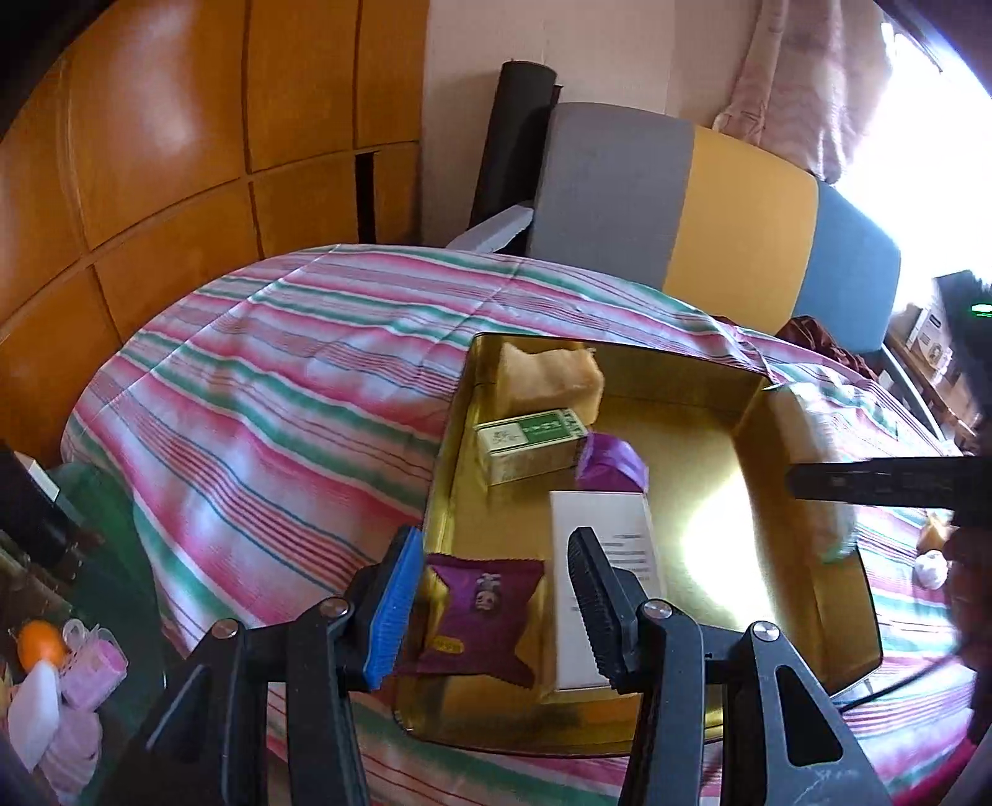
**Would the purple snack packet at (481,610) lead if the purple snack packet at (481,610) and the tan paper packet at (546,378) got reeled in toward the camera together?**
yes

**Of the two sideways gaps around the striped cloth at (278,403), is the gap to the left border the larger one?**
no

